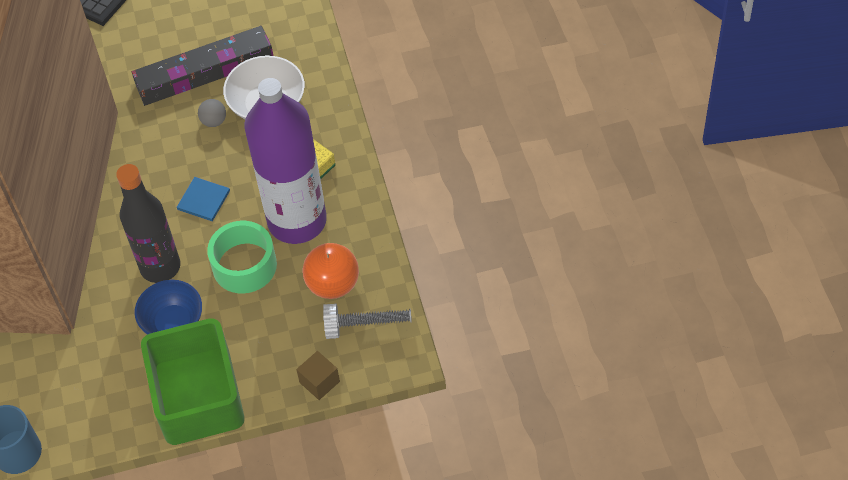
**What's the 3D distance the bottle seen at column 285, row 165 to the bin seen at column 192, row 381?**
0.33 m

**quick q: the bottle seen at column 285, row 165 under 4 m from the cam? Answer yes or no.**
yes

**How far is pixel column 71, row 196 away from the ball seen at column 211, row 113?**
0.28 m

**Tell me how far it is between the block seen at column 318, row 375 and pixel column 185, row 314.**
0.23 m

